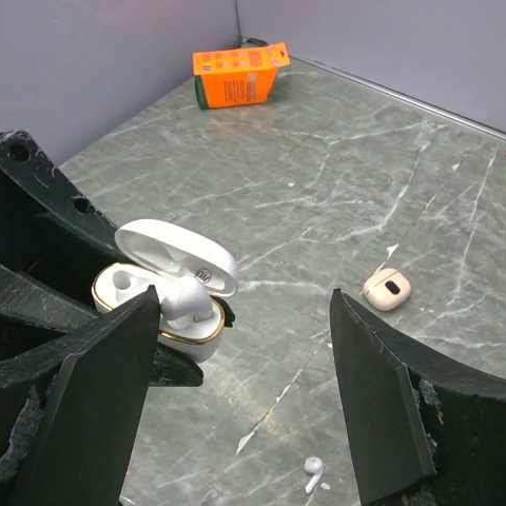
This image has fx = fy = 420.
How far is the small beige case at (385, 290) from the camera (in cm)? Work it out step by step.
Real span ≈ 5.2 cm
Opposite edges: (372, 304), (402, 274)
Span in the image = √((402 - 372)² + (304 - 274)²) = 42 px
Distance = focal length · real span / span in the image = 420 · 5.2 / 42 = 52.0 cm
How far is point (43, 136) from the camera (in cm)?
66.0
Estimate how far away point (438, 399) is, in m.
0.061
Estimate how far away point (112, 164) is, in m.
0.667
